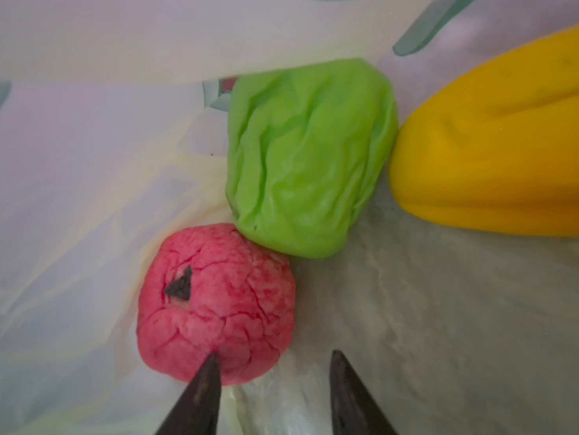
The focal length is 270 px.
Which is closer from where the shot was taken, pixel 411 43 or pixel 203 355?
pixel 203 355

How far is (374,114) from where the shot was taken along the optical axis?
9.0cm

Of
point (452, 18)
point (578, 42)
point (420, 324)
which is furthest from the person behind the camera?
point (452, 18)

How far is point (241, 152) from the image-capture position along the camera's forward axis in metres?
0.10

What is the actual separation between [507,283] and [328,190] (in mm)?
74

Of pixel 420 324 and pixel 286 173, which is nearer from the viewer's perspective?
pixel 286 173

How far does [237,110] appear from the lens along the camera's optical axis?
98mm

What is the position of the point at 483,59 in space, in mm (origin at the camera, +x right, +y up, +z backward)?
(87, 67, -124)

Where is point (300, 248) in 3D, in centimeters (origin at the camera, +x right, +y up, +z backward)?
(0.4, -1.1, -10.2)

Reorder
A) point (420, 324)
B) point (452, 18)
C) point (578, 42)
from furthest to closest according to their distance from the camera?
point (452, 18)
point (420, 324)
point (578, 42)

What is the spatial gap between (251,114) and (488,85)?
75 mm

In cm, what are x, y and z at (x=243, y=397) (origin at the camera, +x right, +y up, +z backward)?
(-2.5, -8.9, -14.1)

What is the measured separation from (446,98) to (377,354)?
96 millimetres

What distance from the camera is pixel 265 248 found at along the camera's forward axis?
108 mm

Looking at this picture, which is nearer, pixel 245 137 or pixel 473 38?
pixel 245 137

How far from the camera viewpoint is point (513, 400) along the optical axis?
9.5cm

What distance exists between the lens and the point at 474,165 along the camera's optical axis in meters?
0.08

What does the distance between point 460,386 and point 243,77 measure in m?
0.13

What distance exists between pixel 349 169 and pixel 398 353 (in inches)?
2.94

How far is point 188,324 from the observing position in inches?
3.64

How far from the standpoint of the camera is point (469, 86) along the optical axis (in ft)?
0.28

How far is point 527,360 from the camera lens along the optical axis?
0.10 metres

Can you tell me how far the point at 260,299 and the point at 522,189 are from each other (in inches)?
3.43
